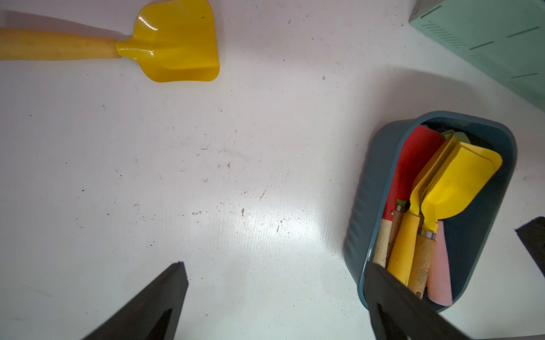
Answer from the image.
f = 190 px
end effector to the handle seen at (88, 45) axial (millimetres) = 151
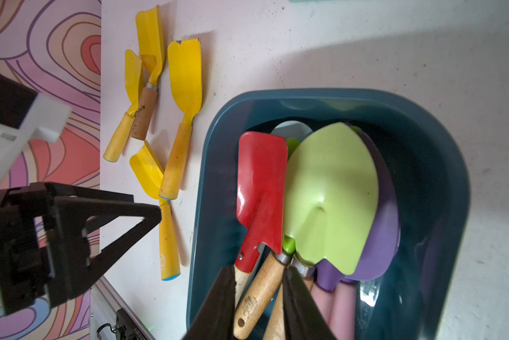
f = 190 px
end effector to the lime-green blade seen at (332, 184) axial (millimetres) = 51
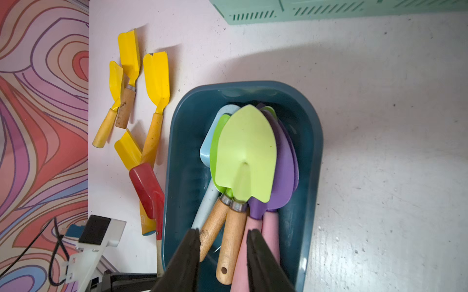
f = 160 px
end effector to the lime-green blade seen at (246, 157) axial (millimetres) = 98
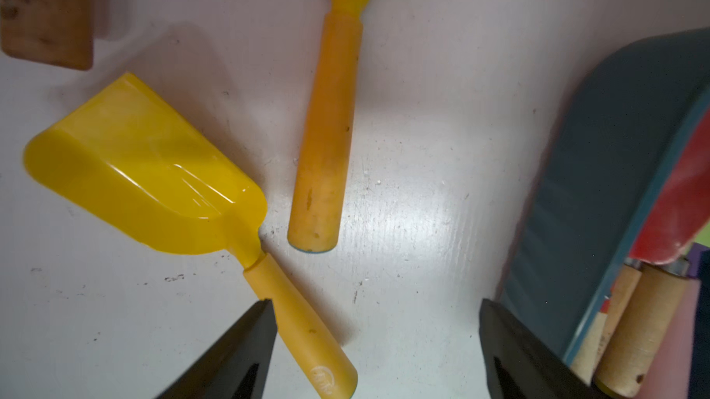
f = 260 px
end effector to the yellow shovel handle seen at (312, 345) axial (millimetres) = 33
